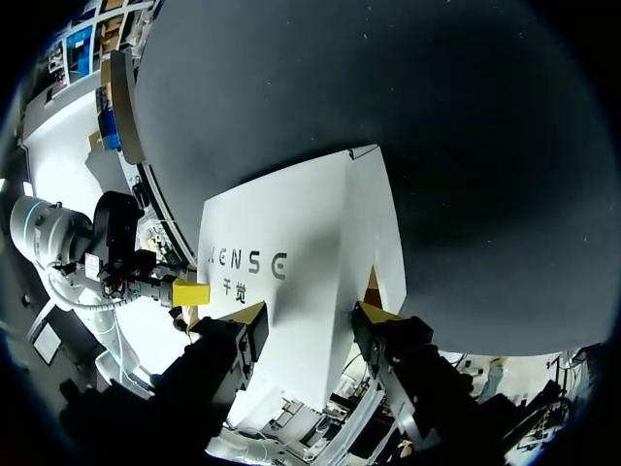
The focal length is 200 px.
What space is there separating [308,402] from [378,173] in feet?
0.514

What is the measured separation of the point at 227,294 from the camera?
164 millimetres

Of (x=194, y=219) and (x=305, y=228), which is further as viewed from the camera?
(x=194, y=219)

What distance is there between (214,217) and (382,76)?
7.70 inches

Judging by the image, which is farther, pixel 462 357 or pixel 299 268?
pixel 462 357

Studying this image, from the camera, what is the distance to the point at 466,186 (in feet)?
0.328

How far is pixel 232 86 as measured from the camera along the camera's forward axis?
0.162 m

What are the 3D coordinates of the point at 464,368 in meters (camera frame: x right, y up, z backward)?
(1.306, -1.164, -1.100)

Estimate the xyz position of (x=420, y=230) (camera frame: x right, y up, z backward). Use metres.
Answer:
(0.080, 0.002, -0.137)

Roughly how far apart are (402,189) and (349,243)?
63 millimetres

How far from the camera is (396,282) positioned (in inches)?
5.70

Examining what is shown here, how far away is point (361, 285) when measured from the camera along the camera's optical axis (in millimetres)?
110

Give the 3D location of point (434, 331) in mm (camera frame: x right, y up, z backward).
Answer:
(132, -107, -176)

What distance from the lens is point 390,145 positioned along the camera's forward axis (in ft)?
0.388

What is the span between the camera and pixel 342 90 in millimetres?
114

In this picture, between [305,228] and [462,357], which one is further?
[462,357]

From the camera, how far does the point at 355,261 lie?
10.5cm

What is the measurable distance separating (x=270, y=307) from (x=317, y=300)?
1.59 inches

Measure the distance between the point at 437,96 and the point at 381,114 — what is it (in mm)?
39

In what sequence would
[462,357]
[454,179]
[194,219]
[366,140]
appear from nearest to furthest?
[454,179]
[366,140]
[194,219]
[462,357]

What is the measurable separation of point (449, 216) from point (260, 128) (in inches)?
7.03

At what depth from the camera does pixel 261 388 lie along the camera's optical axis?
308.4 centimetres

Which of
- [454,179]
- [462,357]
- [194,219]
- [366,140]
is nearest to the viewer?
[454,179]
